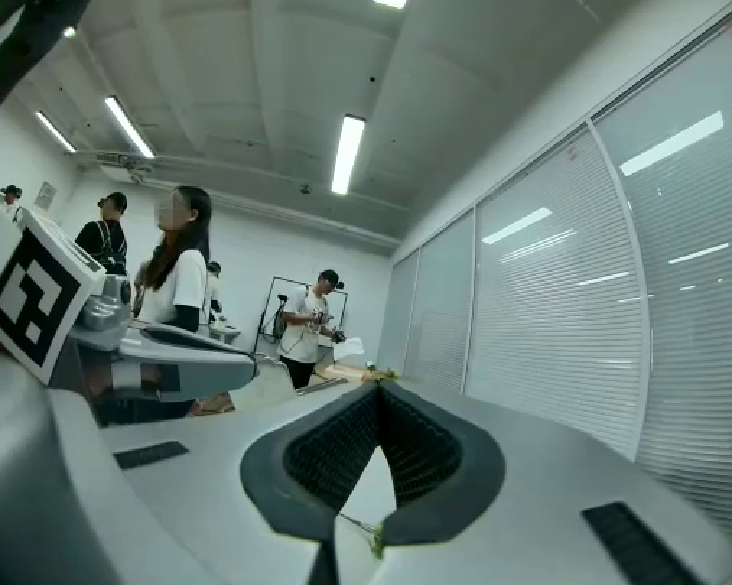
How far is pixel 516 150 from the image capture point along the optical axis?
48.18 inches

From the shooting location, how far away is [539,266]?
1.005 m

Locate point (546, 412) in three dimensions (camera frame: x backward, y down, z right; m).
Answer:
(-0.781, 0.589, 0.839)

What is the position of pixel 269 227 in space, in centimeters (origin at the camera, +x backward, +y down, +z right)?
(-356.6, -112.2, -171.7)

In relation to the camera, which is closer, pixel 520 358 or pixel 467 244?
pixel 520 358

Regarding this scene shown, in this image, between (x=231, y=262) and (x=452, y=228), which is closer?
(x=452, y=228)

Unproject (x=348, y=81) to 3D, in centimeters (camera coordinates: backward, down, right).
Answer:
(-183.2, -238.4, -22.9)

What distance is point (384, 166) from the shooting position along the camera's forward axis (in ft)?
9.892

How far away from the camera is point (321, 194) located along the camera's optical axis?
3724mm

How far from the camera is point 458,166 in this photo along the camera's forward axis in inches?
81.17

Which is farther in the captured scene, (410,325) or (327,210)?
(327,210)

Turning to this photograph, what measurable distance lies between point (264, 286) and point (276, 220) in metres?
1.203

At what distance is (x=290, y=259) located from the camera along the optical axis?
3567 mm

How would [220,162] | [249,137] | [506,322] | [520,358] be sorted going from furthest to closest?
[249,137] > [220,162] > [506,322] > [520,358]

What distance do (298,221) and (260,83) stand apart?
6.794 feet

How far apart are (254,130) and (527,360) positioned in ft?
14.068

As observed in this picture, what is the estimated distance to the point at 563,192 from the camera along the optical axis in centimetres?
85.6

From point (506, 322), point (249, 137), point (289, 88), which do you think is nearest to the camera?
point (506, 322)

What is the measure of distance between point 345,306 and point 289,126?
2.956m

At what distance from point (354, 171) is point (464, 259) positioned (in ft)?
7.925

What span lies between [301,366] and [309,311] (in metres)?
0.570

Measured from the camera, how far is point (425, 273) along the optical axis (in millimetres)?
2459

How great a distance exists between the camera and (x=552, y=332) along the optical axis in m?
0.863
